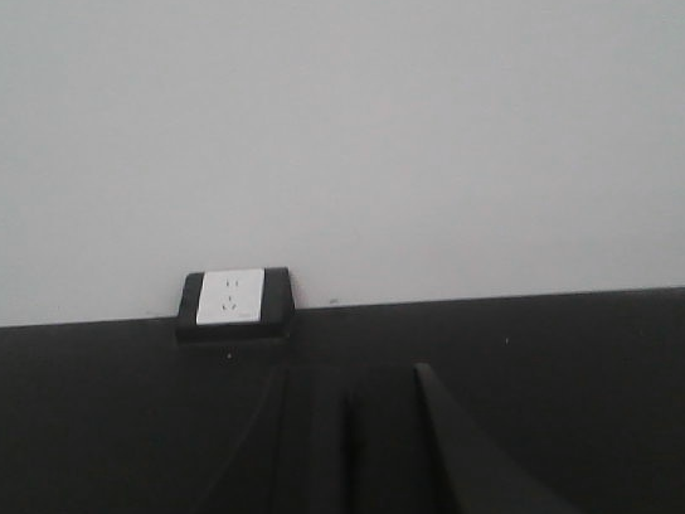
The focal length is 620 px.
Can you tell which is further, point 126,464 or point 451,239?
point 451,239

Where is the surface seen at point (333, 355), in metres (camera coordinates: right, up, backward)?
(-0.011, -0.119, -0.747)

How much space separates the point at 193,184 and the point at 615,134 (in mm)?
541

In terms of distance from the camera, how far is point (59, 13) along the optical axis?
0.782m

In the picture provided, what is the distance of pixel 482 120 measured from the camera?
77.2 cm

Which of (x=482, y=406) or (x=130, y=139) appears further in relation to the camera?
(x=130, y=139)

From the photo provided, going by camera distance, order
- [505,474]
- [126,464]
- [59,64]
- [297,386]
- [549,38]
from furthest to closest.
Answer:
[59,64] → [549,38] → [126,464] → [297,386] → [505,474]

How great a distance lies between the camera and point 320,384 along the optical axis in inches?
4.32

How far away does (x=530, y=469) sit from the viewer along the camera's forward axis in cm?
53.1

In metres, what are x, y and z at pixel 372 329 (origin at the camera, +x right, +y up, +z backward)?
(0.038, -0.093, -0.796)

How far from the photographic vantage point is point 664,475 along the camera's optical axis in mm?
506

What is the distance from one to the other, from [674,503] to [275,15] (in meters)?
0.650

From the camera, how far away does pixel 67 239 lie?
878mm

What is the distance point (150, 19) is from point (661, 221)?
2.262ft

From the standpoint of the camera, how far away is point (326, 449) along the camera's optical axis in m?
0.094

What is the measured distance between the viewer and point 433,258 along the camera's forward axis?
2.750 feet

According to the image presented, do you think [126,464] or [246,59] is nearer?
[126,464]

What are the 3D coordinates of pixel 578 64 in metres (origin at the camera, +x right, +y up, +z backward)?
(0.282, 0.230, -0.742)

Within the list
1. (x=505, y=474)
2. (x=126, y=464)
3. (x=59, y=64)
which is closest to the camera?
(x=505, y=474)

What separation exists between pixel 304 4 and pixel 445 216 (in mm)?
317

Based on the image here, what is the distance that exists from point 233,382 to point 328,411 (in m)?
0.632

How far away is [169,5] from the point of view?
2.516 feet

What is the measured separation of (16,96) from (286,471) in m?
0.873
